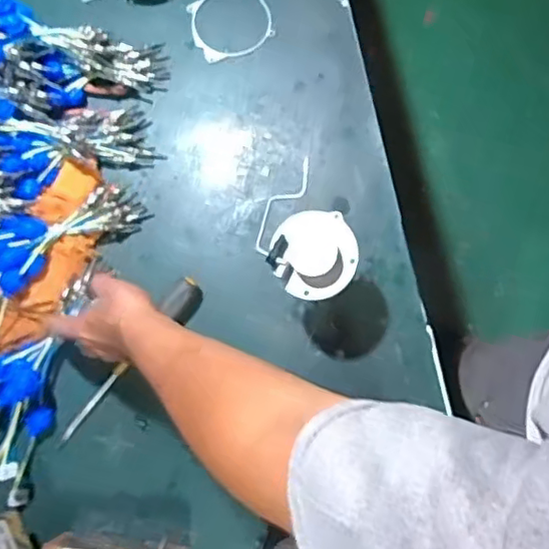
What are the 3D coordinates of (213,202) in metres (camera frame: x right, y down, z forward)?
(-0.076, -0.098, 0.753)

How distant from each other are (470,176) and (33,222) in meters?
1.13

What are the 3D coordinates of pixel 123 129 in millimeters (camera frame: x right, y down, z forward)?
(-193, -194, 755)

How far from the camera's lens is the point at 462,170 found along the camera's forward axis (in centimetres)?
146.7

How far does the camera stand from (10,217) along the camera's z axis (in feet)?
2.36

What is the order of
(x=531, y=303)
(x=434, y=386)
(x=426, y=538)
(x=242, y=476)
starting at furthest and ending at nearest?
(x=531, y=303)
(x=434, y=386)
(x=242, y=476)
(x=426, y=538)

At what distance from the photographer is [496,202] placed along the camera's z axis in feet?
4.75

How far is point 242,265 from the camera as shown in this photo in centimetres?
73.2

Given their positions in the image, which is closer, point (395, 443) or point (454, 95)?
point (395, 443)

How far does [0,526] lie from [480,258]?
45.17 inches

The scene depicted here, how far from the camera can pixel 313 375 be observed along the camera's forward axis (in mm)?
705

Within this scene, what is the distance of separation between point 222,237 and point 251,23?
322 millimetres

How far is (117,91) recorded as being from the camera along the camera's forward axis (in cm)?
77.8

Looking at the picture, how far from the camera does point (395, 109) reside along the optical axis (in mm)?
1494

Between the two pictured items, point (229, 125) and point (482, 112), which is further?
point (482, 112)

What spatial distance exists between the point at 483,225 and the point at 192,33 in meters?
0.97

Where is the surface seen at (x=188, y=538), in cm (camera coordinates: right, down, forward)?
(-8.7, 28.6, 70.9)

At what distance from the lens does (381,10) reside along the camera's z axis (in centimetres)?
152.1

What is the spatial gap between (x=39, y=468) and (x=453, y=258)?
3.398 feet

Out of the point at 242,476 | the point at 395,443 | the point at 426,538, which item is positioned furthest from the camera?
the point at 242,476

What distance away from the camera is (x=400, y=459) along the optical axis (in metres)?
0.24

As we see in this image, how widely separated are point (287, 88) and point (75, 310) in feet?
1.28

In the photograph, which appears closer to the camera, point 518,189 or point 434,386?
point 434,386
